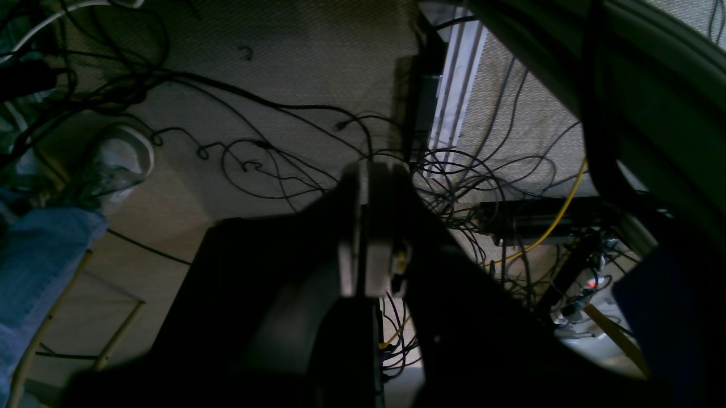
the point at column 337, row 40 z-depth	569 millimeters
spatial distance the point at column 337, row 40 to the point at column 30, row 242	650 millimeters
line length the point at column 377, row 46 to the pale shoe at column 117, row 164	611 millimeters
